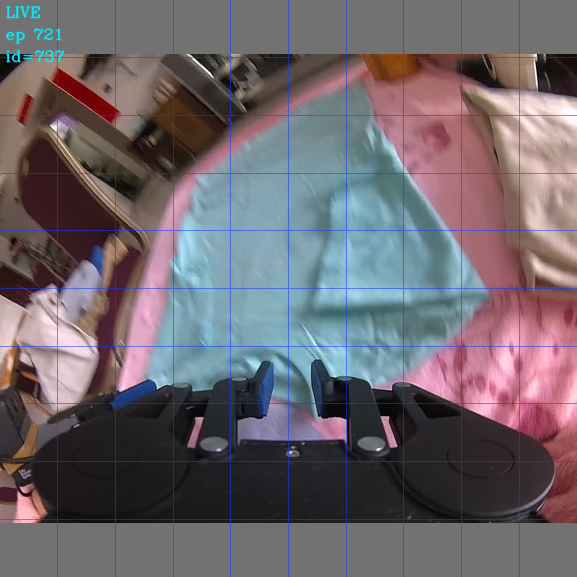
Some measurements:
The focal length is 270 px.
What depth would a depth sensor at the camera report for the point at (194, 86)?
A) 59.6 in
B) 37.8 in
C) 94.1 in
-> A
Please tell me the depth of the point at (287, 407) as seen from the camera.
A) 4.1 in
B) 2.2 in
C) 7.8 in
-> C
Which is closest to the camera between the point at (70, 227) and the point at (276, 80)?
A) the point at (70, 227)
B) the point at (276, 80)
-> A
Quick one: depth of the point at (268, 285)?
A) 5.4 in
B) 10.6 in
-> B
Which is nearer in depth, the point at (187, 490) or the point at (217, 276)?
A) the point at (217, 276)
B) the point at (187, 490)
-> B
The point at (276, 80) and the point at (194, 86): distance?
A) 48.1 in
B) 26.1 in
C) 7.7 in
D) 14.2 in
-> B
